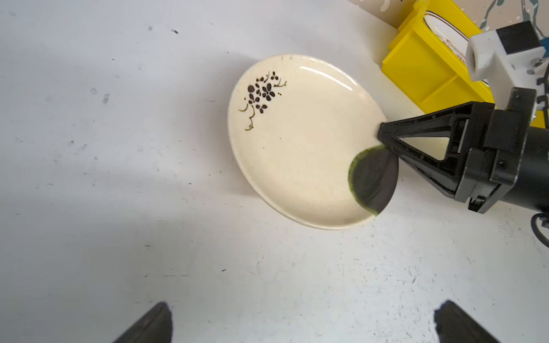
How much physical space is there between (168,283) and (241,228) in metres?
0.065

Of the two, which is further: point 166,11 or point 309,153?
point 166,11

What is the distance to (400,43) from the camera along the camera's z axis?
411 millimetres

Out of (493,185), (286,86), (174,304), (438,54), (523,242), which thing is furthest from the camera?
(523,242)

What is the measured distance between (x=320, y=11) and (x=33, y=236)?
1.530 feet

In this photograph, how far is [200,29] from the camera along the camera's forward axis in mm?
318

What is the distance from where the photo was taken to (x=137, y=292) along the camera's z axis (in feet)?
0.632

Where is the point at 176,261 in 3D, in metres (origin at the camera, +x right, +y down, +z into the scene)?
(-0.070, 0.061, 0.209)

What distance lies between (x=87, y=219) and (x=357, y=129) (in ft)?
0.716

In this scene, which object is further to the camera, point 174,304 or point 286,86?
point 286,86

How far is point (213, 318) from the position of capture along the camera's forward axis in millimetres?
204

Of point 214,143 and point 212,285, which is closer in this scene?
point 212,285

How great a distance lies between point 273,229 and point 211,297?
2.83 inches

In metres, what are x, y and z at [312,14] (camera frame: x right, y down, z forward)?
(0.065, -0.248, 0.441)

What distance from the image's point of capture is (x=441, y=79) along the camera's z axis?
1.351ft

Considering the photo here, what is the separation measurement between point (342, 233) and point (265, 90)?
0.158 metres

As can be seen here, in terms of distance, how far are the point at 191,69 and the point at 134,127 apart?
0.087 metres

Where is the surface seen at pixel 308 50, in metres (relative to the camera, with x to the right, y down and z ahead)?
(0.051, -0.169, 0.392)

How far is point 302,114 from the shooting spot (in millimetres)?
232

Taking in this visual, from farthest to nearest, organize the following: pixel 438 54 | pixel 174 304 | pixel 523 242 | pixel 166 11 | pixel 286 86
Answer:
1. pixel 523 242
2. pixel 438 54
3. pixel 166 11
4. pixel 286 86
5. pixel 174 304

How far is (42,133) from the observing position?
209 millimetres

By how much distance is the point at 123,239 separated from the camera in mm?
202

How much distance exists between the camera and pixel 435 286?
11.96 inches
